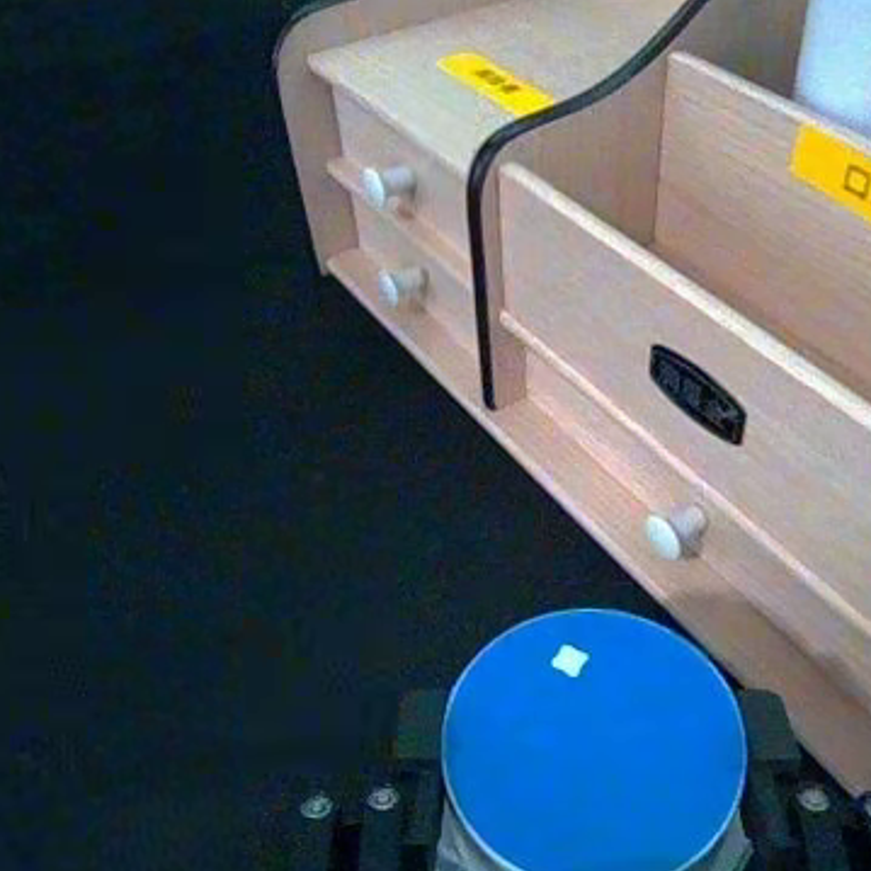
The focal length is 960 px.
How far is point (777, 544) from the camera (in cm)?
21.1
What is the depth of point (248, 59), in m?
0.518
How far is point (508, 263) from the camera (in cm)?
26.0
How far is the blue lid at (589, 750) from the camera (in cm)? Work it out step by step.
Real span ≈ 4.6 cm
Edge pixels: (445, 750), (746, 750)
Apparent span = 746 - 445 = 301 px
Depth = focal length * real span / apparent span = 960 * 4.6 / 301 = 14.7 cm
